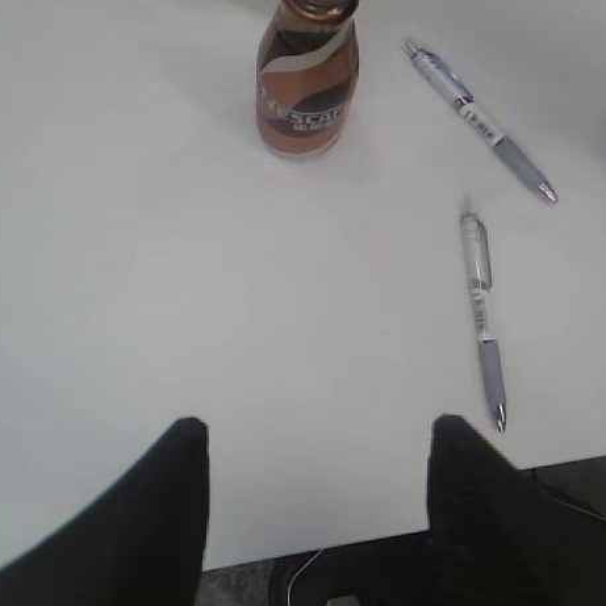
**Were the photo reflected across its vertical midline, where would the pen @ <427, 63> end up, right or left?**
left

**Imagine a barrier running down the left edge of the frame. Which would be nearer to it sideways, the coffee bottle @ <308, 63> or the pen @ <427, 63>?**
the coffee bottle

